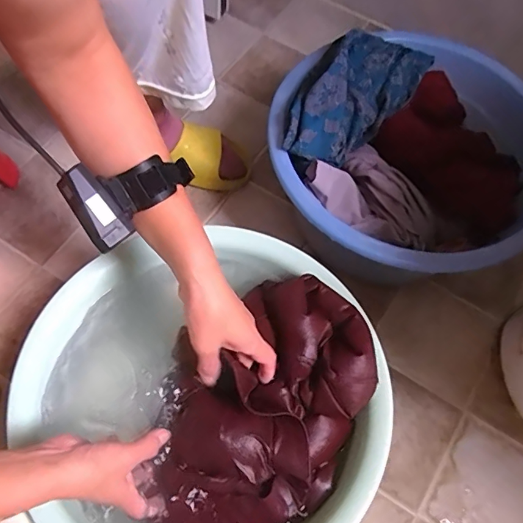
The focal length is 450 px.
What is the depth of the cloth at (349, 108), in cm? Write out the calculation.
Endpoints: (401, 45), (297, 171)
Physical size ≈ 20.5 cm
Apparent size = √((401 - 297)² + (171 - 45)²) = 163 px
Distance from the camera = focal length × physical size / apparent size = 450 × 20.5 / 163 = 56.6 cm
